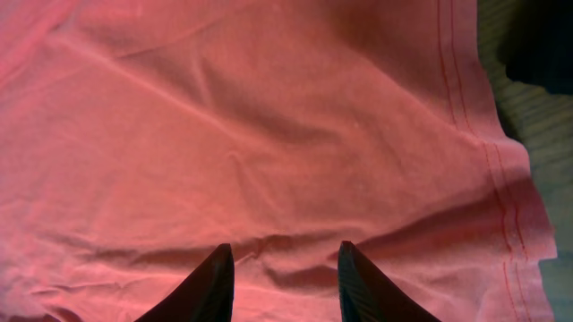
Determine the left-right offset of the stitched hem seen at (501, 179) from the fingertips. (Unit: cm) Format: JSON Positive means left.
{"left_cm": -12.6}
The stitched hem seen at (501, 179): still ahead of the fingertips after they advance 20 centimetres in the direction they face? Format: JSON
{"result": false}
